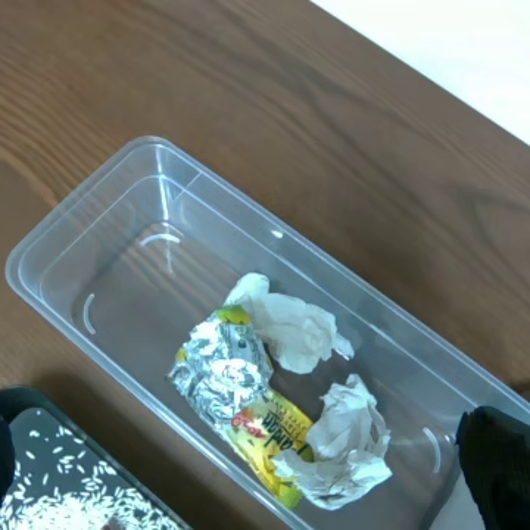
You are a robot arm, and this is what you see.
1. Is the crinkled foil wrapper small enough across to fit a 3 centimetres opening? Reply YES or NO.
NO.
